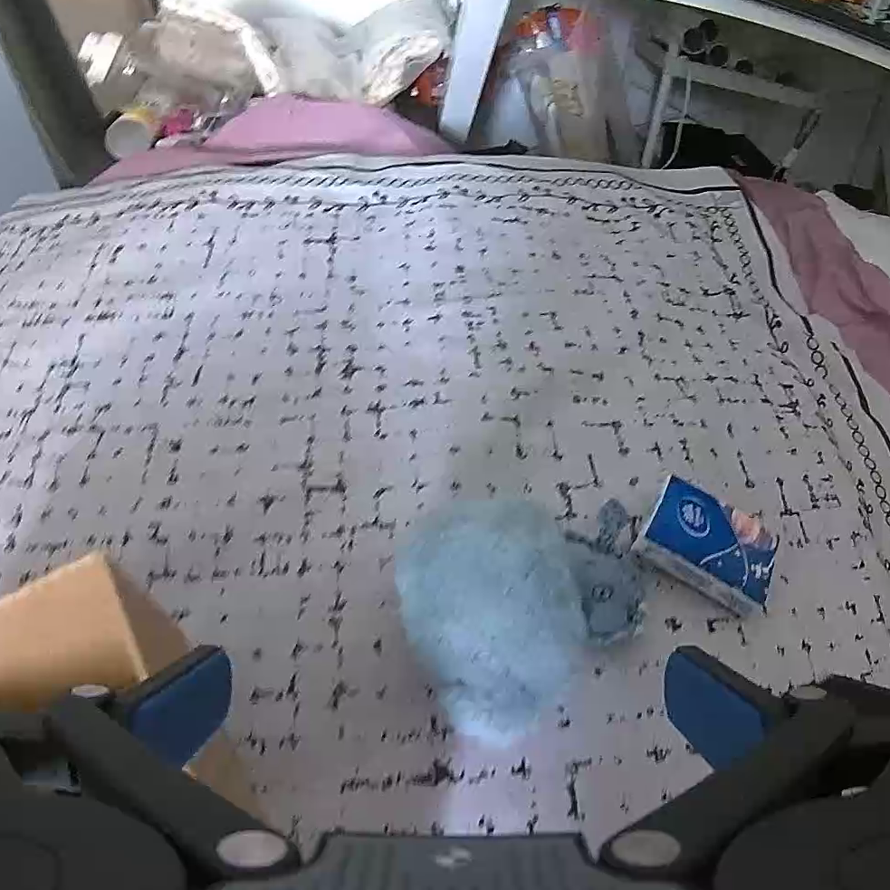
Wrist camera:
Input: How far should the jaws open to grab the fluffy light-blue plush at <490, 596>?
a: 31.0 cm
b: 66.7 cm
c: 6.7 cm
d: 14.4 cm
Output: c: 6.7 cm
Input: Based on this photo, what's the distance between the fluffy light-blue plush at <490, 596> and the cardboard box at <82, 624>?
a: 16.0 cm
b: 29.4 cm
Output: a: 16.0 cm
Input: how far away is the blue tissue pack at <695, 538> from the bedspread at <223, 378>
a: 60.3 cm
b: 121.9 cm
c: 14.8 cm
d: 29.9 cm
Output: d: 29.9 cm
